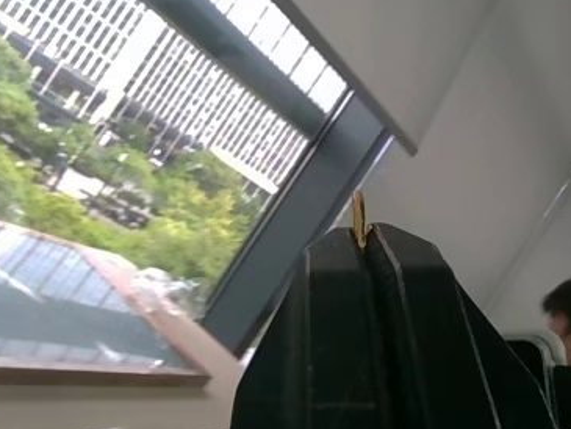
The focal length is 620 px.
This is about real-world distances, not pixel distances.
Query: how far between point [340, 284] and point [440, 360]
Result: roughly 1.6 cm
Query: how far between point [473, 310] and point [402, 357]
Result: roughly 1.1 cm
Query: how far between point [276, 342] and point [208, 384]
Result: roughly 65.7 cm
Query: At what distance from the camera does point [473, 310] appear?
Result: roughly 7.0 cm
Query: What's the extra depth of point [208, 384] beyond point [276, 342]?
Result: roughly 62.7 cm
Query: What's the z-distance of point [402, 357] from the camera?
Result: roughly 6.4 cm
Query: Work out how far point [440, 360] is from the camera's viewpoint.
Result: roughly 6.4 cm
